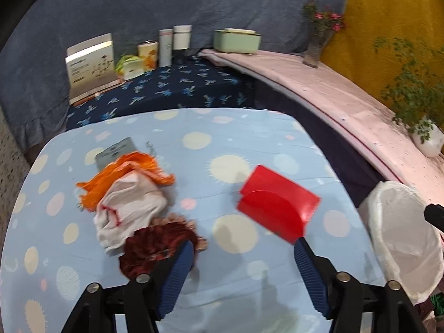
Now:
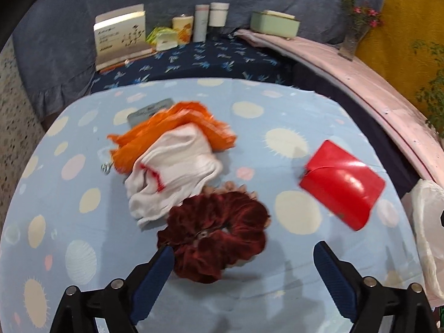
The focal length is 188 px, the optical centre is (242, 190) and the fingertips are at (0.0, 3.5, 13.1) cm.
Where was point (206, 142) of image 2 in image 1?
[151, 182]
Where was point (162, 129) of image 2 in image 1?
[113, 177]
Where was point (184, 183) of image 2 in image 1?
[136, 218]
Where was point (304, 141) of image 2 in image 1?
[248, 164]
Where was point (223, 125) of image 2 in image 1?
[158, 170]
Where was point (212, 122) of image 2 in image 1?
[148, 169]
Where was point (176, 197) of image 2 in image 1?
[131, 229]
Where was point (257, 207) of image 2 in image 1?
[188, 235]
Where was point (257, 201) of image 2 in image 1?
[190, 229]
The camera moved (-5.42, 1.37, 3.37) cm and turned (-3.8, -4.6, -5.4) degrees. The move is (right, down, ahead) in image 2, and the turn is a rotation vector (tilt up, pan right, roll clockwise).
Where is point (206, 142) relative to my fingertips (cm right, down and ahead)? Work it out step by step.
Match in image 1: (151, 182)
Lens distortion: too large to triangulate
Depth by eye ≈ 17.3 cm
Right of the camera ≈ -3.4 cm
Down from the camera ≈ -4.6 cm
Offset = (right, down, depth) - fingertips = (-3.4, -4.6, 17.3) - (0.0, 3.5, 13.1) = (-3.4, -8.1, 4.2) cm
If I closed now, would that point be between the fingertips? no
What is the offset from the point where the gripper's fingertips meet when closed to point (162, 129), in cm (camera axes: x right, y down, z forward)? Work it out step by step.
Match in image 1: (113, 177)
Lens distortion: too large to triangulate
Depth by eye ≈ 13.7 cm
Right of the camera ≈ -6.5 cm
Down from the camera ≈ -5.0 cm
Offset = (right, down, depth) - fingertips = (-6.5, -5.0, 13.7) - (0.0, 3.5, 13.1) = (-6.5, -8.5, 0.6) cm
If I closed now, would that point be between the fingertips? no
